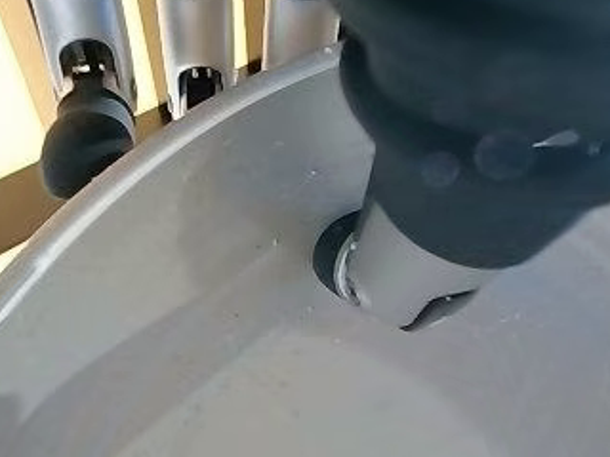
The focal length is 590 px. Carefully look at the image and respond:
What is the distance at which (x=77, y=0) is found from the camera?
4.56 inches

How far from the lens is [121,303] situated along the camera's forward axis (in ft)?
0.33

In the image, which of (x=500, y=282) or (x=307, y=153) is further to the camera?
(x=500, y=282)

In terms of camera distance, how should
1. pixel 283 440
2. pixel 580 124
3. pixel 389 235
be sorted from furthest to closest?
pixel 283 440 → pixel 389 235 → pixel 580 124

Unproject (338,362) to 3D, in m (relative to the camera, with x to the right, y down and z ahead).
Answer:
(0.007, 0.032, 0.142)

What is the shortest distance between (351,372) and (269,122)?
72 millimetres

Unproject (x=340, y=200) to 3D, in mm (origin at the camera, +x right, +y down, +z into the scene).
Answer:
(7, -5, 118)

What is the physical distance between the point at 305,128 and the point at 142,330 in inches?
1.85

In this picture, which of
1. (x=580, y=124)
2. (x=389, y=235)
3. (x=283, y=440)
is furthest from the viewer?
(x=283, y=440)

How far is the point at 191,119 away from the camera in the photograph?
8.8cm

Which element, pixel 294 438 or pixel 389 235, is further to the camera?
pixel 294 438

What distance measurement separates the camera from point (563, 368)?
158mm

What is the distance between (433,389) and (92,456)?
81mm

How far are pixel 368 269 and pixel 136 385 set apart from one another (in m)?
0.05

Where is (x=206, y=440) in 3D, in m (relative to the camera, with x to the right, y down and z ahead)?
(-0.022, 0.047, 0.131)

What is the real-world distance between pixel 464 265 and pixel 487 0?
1.68 inches

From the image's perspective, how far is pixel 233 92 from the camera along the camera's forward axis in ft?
0.29

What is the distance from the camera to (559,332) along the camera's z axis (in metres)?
0.16

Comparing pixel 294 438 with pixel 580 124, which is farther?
pixel 294 438

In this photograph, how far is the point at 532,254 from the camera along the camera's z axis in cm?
8.7

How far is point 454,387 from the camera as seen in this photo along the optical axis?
0.15m

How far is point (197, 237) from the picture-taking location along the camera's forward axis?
10.3 cm

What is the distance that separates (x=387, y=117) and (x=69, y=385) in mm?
70
